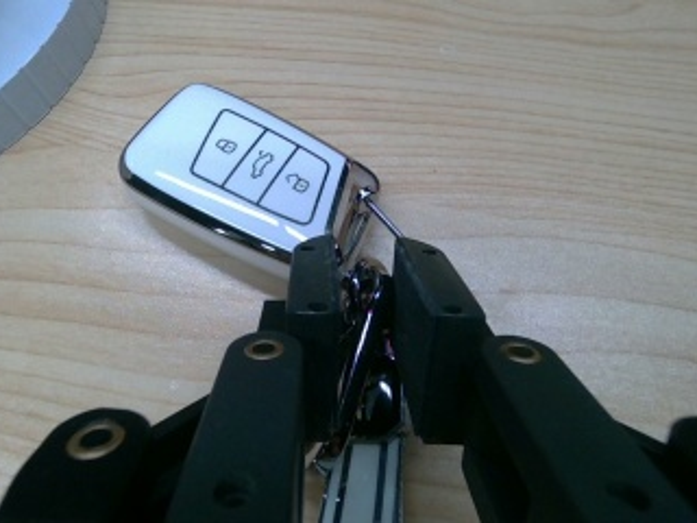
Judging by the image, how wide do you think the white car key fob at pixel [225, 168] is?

3.7 centimeters, roughly.

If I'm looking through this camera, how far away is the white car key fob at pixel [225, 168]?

Close to 11.8 centimeters.

